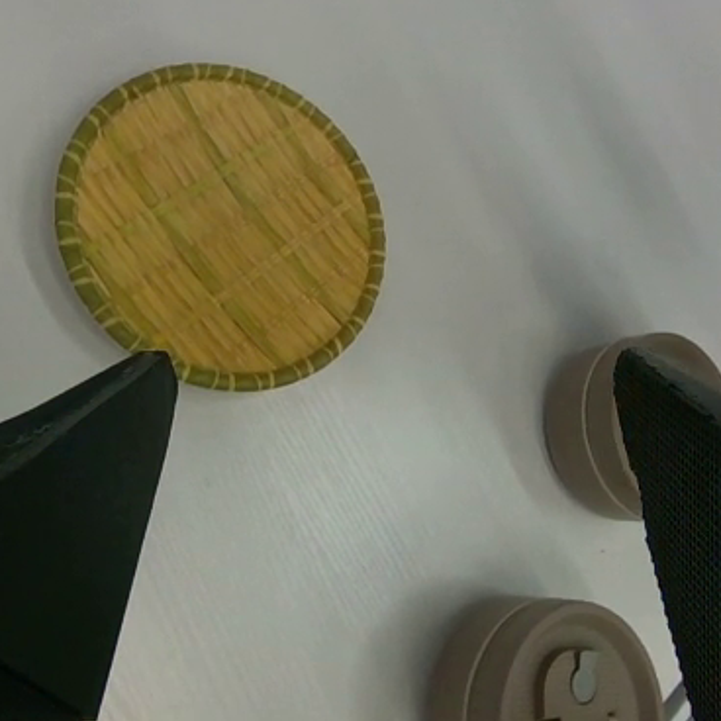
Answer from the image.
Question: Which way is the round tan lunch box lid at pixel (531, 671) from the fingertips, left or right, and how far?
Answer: right: 3 in

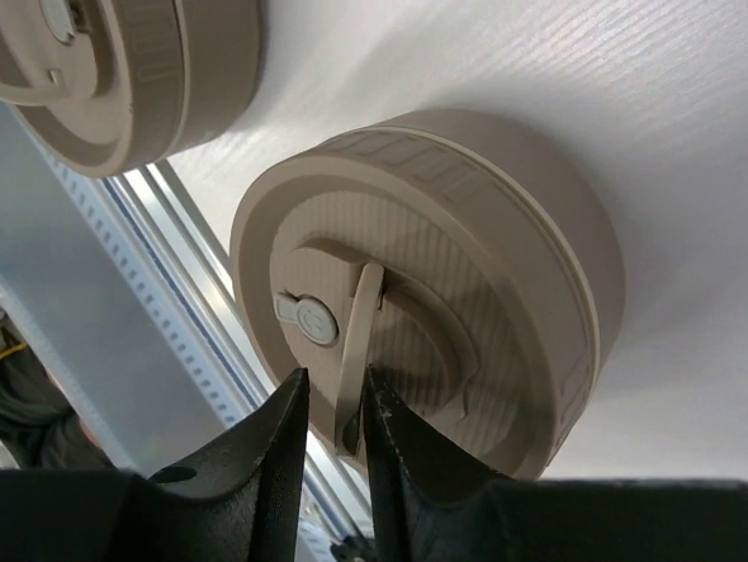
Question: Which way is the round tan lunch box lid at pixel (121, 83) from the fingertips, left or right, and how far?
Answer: left: 3 in

